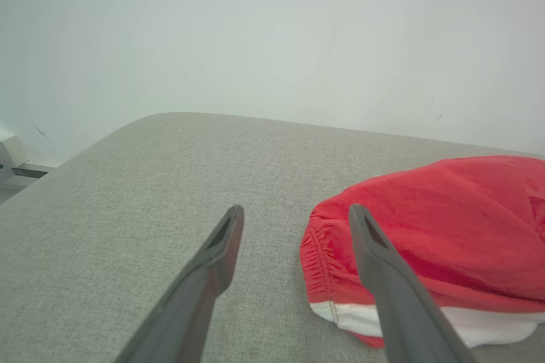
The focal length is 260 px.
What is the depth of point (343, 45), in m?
0.527
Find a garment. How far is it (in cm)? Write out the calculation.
Pixel: (466, 227)
Edges: (460, 158), (478, 345)
Size in pixels = √((478 - 460)² + (345 - 158)²) = 188 px
Real size ≈ 12.9 cm
Distance from the camera = focal length · real size / size in pixels = 260 · 12.9 / 188 = 17.8 cm
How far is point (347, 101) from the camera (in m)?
0.586
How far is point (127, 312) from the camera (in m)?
0.173
